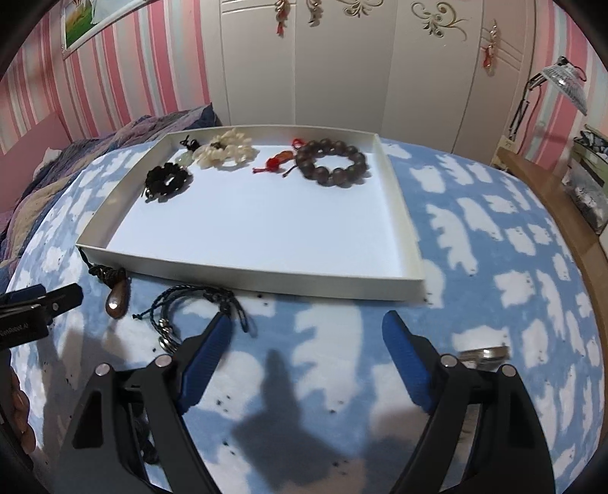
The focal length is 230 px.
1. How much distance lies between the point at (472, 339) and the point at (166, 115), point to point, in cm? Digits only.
163.3
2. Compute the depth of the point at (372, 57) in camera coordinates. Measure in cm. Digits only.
69.5
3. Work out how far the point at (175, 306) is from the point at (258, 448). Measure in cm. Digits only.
12.7
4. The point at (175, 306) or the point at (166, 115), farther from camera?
point at (166, 115)
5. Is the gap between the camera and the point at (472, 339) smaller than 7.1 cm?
No.
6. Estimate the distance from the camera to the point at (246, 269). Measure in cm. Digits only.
14.8
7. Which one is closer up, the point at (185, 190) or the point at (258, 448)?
point at (258, 448)
